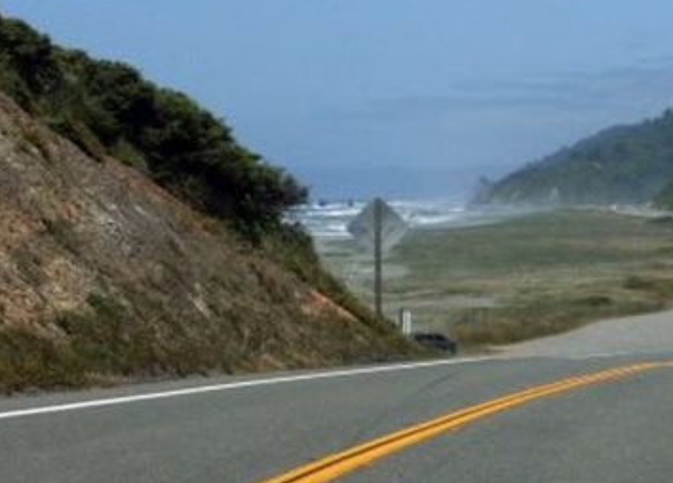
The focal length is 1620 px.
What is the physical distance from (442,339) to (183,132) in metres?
19.7

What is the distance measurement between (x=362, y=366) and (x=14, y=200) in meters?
8.86

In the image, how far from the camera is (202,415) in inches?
652

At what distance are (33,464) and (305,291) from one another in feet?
79.9

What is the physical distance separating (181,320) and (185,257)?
3.40 metres

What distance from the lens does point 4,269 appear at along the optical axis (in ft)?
74.5

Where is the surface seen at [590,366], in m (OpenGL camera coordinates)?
(5.44, -2.67, -34.38)

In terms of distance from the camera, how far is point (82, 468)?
39.8ft

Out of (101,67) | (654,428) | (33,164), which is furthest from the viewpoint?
(101,67)

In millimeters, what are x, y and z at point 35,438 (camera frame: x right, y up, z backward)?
(-2530, -1658, -13753)

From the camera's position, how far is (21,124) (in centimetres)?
2872

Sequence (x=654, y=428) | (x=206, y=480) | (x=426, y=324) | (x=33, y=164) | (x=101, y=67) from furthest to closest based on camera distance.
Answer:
(x=426, y=324) → (x=101, y=67) → (x=33, y=164) → (x=654, y=428) → (x=206, y=480)

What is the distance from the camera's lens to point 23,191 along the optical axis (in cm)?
2583

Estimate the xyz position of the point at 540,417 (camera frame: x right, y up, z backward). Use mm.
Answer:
(2388, -2057, -18756)

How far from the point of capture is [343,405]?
18.8 m

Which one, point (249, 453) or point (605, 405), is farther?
point (605, 405)

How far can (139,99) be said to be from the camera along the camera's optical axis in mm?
36715

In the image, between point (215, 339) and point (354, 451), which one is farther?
point (215, 339)

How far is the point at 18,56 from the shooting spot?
33.3 metres

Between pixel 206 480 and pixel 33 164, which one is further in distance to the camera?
pixel 33 164

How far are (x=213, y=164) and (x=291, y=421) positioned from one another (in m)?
21.4

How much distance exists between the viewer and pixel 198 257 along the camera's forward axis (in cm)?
3096

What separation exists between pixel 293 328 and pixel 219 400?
14296mm
